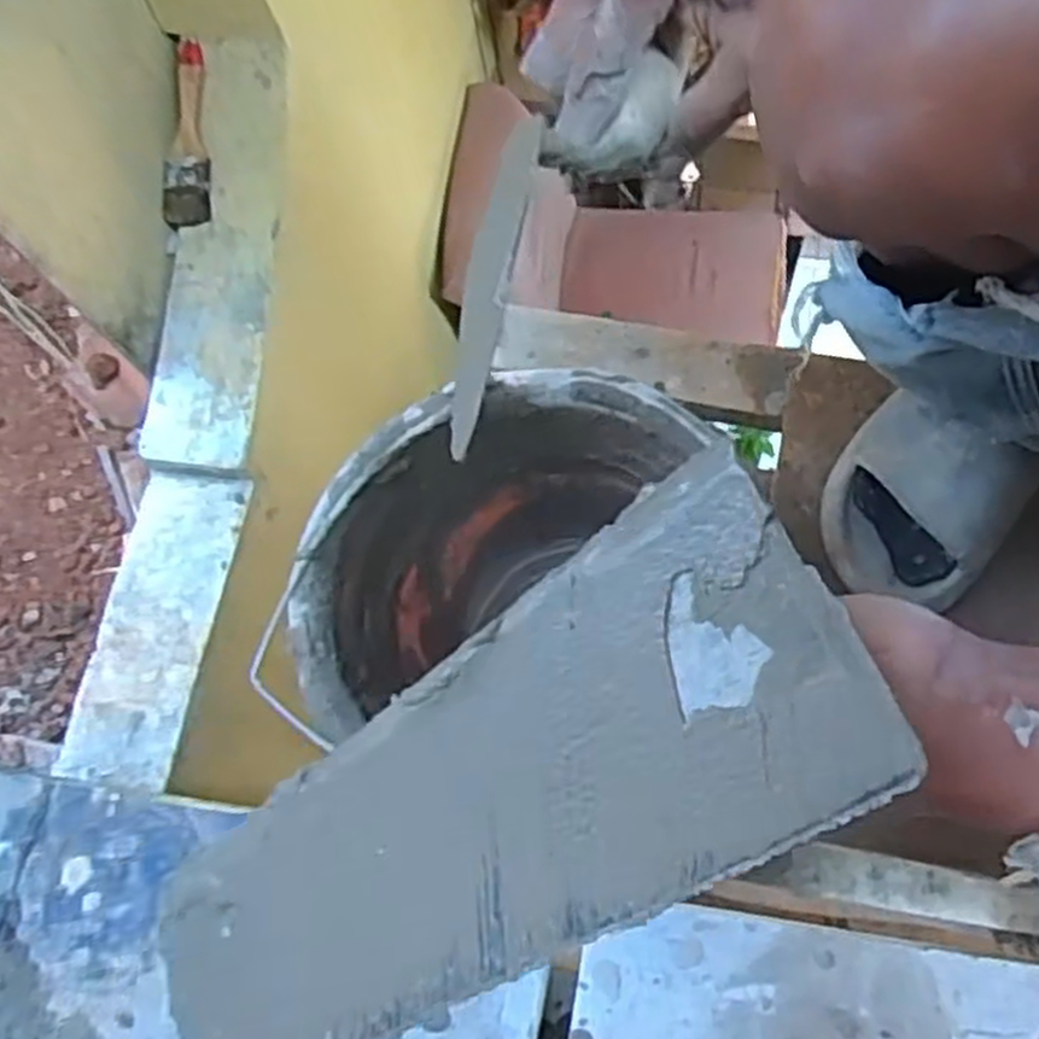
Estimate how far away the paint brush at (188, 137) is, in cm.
105.2
